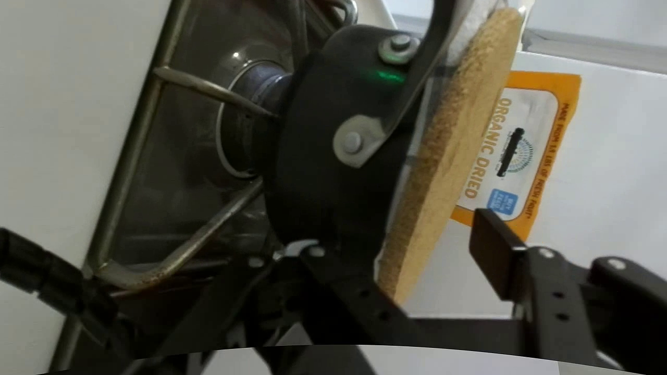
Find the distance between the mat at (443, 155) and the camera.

It's 151 millimeters away.

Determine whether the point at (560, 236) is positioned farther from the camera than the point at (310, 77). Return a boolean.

True

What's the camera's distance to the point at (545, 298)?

It's 93 millimeters away.

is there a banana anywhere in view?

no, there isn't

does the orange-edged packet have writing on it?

yes, it does

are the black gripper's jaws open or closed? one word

open

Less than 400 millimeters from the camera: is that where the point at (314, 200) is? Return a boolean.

True

